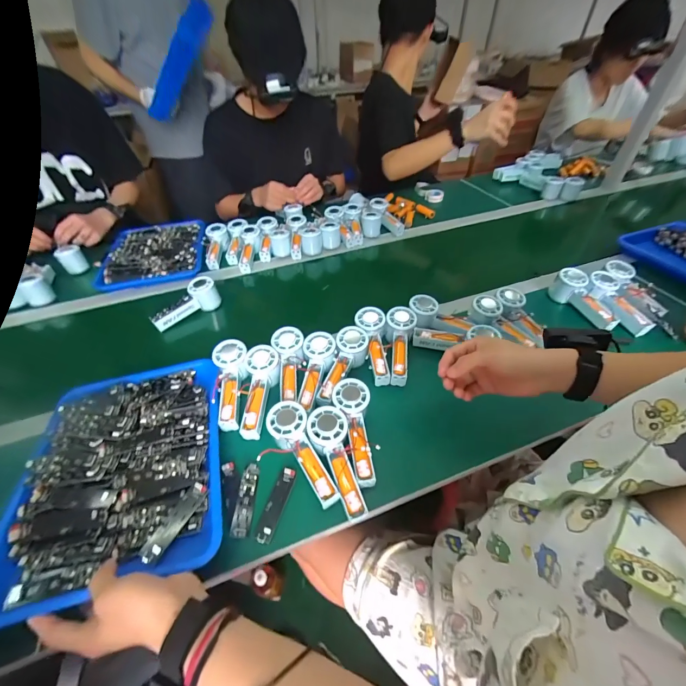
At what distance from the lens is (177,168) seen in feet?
4.507

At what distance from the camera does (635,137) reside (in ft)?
3.521

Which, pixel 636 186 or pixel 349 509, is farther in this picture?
pixel 636 186

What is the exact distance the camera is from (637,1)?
1.348 meters

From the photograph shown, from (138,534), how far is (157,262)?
65.0cm

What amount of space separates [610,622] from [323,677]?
0.772ft

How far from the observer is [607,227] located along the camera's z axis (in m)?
1.415

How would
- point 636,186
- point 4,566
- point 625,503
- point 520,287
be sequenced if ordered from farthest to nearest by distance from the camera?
1. point 636,186
2. point 520,287
3. point 4,566
4. point 625,503

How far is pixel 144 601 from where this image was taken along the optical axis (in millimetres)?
303

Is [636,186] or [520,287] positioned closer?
[520,287]

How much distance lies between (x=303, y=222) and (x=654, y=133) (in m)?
1.411

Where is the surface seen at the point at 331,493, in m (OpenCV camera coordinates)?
(-0.015, 0.195, 0.413)

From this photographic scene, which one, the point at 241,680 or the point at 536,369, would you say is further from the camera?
the point at 536,369

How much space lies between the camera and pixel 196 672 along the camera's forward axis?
0.919ft

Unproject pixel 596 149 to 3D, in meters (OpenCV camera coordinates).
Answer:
(1.118, -0.852, 1.404)

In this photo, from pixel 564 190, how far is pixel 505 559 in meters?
1.225

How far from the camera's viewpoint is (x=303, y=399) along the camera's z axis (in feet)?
1.700

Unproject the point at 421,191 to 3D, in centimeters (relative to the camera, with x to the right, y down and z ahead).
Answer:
(29.0, -55.6, 117.2)

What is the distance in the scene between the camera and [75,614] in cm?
32.9

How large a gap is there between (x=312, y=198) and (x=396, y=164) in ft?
0.941

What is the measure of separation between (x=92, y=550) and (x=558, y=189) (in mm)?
1495

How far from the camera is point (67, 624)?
1.039 feet

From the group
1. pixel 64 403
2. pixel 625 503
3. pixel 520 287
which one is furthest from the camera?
pixel 520 287
